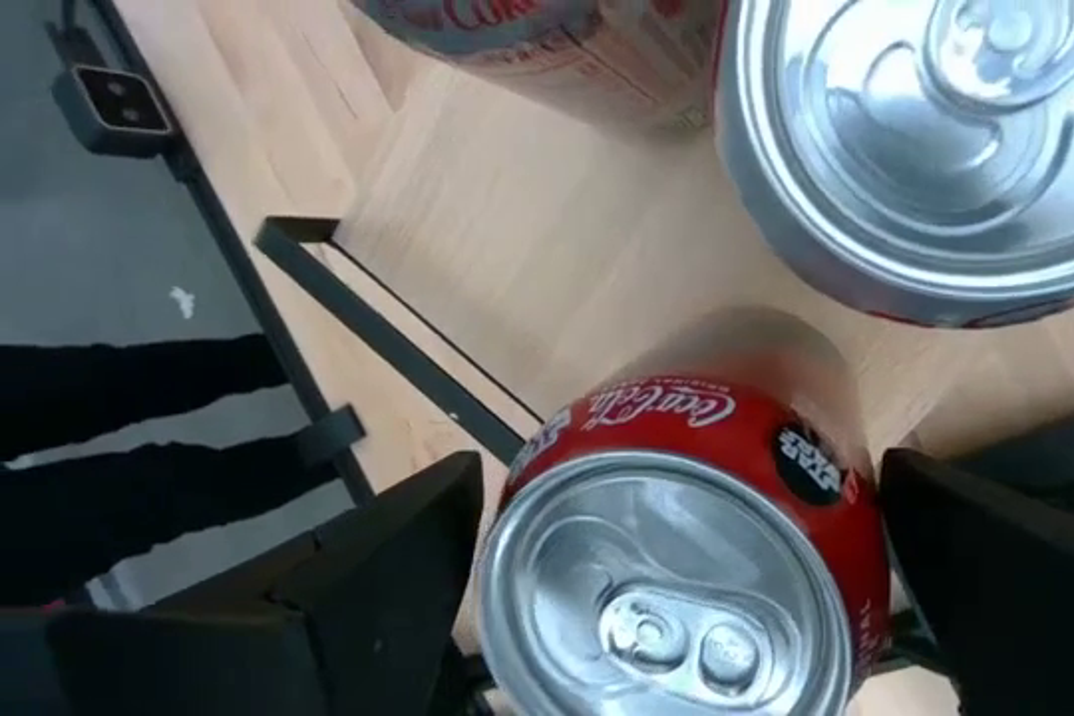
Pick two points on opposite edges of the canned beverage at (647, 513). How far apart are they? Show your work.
True size ≈ 5.3 cm
Edge pixels: (502, 513), (878, 513)
Size in the image = 878 − 502 = 376 px
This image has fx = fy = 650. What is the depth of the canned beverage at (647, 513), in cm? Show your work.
Depth = focal length × true size ÷ size in the image = 650 × 5.3 ÷ 376 = 9.2 cm
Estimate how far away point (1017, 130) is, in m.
0.07
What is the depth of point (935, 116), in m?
0.07
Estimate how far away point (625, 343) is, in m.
0.21
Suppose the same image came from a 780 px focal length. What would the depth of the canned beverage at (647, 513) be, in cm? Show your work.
Depth = focal length × true size ÷ size in the image = 780 × 5.3 ÷ 376 = 11.0 cm
